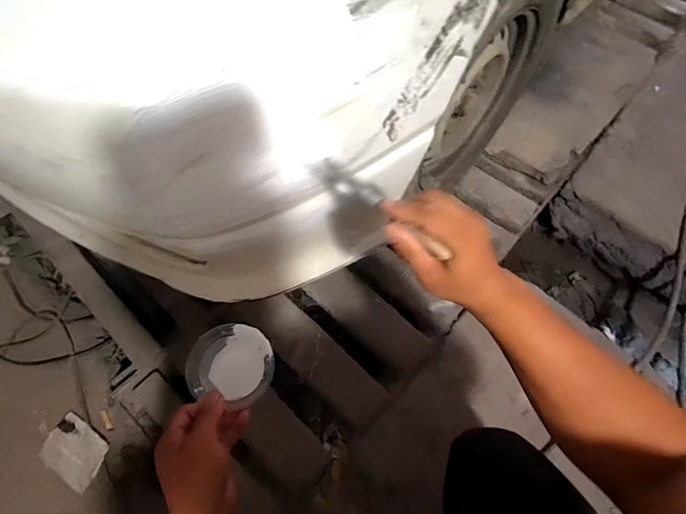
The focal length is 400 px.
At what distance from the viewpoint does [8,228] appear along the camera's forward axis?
1152 mm

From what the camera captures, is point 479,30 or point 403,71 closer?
point 403,71

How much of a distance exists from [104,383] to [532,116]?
4.614 ft

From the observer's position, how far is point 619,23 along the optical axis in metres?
1.700

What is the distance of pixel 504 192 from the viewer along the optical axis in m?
1.163

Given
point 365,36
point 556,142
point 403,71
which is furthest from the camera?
point 556,142

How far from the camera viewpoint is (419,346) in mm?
901

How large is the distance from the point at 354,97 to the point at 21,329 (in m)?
1.040

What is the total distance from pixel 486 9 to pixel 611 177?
984 millimetres

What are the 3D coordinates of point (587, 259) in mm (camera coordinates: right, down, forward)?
(794, 8, 1302)

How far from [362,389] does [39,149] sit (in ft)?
2.330

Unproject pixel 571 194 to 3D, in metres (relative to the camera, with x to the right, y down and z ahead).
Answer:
(0.695, -0.189, 1.216)

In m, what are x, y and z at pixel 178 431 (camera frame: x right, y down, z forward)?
(-0.163, 0.173, 0.394)

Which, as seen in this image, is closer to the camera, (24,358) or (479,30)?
(479,30)

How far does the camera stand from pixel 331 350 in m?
0.880

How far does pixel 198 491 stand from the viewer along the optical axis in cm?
34.7

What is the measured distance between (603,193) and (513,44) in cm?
56.7

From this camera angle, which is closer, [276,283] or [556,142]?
[276,283]

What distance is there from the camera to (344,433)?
0.822 m

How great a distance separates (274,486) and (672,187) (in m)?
1.364

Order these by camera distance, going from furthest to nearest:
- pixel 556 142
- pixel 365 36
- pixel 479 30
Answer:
pixel 556 142, pixel 479 30, pixel 365 36

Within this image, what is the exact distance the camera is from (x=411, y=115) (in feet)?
1.523

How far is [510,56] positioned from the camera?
2.906ft
